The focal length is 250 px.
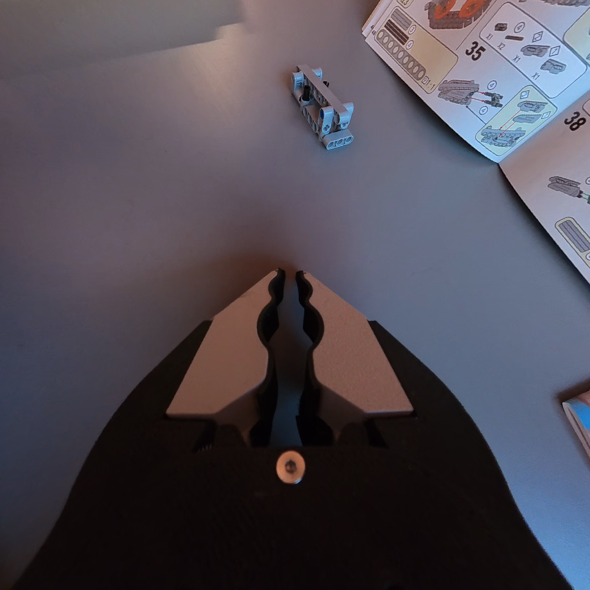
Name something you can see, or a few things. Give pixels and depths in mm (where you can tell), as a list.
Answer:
- open instruction booklet [497,105]: 176 mm
- small grey beam assembly [320,107]
- grey table [143,191]: 160 mm

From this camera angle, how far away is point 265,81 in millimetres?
201

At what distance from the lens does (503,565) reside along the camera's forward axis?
39mm

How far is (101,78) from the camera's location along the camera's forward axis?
183mm

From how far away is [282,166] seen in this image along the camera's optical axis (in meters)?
0.18

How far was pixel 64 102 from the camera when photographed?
0.17 m

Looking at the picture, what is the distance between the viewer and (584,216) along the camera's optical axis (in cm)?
16.7

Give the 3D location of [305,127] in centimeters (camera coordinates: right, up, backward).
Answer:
(0.8, 13.0, -19.2)

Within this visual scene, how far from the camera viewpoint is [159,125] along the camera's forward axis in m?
0.18

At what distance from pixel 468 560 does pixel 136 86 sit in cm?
28.4

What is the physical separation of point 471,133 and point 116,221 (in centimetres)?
26.1

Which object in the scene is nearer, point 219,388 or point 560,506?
point 219,388

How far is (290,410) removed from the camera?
0.436 ft

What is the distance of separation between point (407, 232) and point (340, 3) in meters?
0.26

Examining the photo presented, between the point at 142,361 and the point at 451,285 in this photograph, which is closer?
the point at 142,361

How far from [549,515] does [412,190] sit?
209 millimetres

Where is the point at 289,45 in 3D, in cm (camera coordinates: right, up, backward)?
(-0.4, 22.0, -21.8)

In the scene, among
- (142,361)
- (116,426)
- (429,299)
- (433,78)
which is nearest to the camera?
(116,426)
